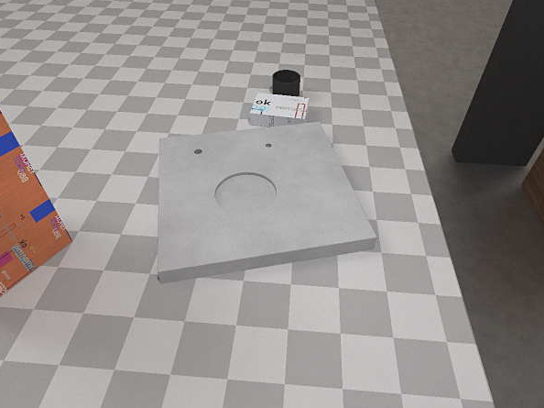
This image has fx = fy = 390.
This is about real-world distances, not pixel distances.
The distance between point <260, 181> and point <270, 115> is 10.5 centimetres.
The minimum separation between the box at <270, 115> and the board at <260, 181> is 0.7 centimetres.
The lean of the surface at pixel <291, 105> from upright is 90°.
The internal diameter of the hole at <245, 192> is 5.4 centimetres.
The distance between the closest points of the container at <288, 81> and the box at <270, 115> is 0.8 centimetres.
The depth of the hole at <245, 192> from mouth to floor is 0.3 centimetres.
